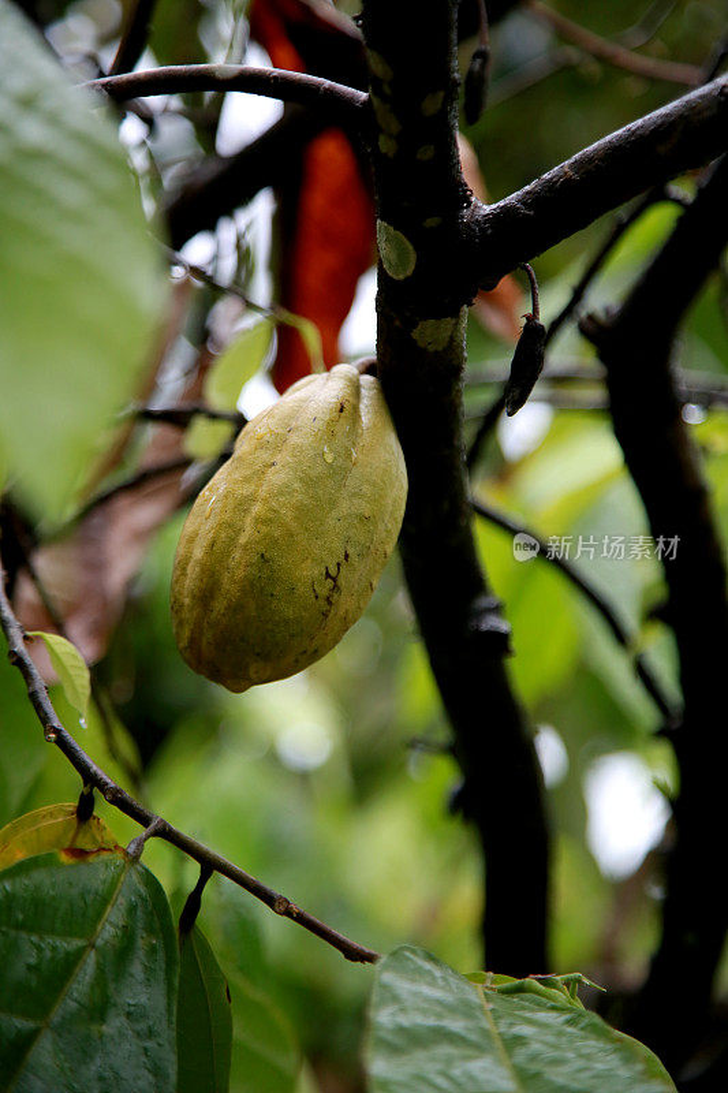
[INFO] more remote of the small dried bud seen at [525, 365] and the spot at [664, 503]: the spot at [664, 503]
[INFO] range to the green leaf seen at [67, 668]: 73 cm
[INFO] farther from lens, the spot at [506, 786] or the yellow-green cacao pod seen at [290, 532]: the spot at [506, 786]
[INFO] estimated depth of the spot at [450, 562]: 80 cm
